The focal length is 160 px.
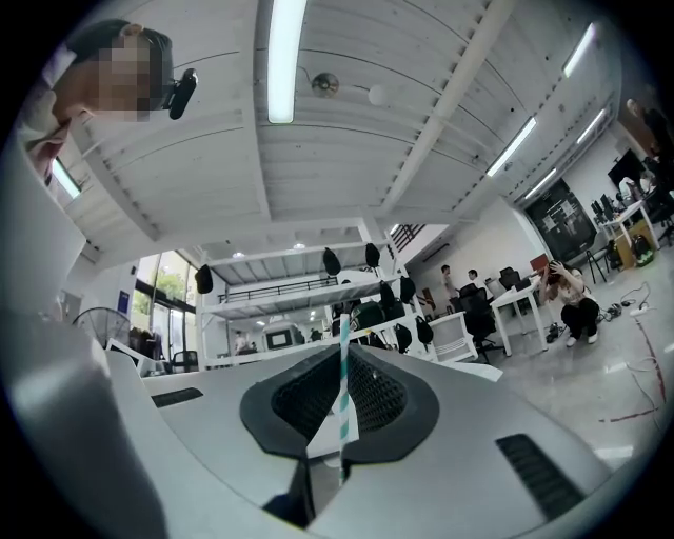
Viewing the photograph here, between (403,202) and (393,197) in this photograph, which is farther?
(403,202)

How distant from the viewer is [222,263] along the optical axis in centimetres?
127.2

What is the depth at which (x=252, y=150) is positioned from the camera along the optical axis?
117.0cm

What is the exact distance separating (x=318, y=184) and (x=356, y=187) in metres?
0.591

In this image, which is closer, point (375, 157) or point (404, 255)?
point (375, 157)

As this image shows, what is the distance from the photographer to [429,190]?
8.485 feet

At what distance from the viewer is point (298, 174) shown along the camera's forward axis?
5.908 feet

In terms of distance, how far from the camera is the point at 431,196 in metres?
2.757

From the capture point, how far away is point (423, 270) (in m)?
5.574

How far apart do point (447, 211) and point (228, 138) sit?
433.6 cm

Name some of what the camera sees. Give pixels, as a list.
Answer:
- green-and-white striped straw (344,412)

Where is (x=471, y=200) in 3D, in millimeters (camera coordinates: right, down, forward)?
(2974, -1582, 2906)

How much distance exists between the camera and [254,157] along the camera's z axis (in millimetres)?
1243

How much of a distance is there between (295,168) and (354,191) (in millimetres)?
966

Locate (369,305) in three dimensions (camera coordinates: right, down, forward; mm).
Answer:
(265, 365, 1536)

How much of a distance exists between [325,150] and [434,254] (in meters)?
4.958

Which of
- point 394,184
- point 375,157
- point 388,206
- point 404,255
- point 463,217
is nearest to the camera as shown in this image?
point 375,157

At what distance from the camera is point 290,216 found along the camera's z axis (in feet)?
7.367
